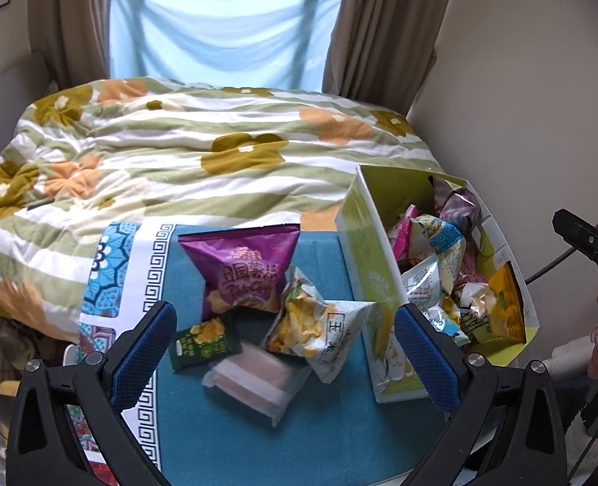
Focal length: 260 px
**Question:** depth of the point at (384, 361)
Give it in mm.
**Answer:** 275 mm.

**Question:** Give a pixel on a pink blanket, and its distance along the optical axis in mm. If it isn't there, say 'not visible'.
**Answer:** not visible

**Question:** distance from camera to the blue mat @ (287, 448) (mm)? If it isn't there, say 'not visible'.
**Answer:** 242 mm.

**Question:** Give a pixel on a green box, and its distance along the optical axis in mm. If it isn't there, say 'not visible'.
**Answer:** (365, 276), 333 mm

**Question:** Can you tell how far the point at (148, 291) is from the camera (mm)?
**Answer:** 321 mm.

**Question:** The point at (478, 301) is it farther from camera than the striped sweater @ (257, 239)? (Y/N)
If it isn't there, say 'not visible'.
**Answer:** not visible

**Question:** What's the distance from my viewpoint to the quilt @ (160, 153) (mm)? If it isn't there, say 'not visible'.
**Answer:** 743 mm.

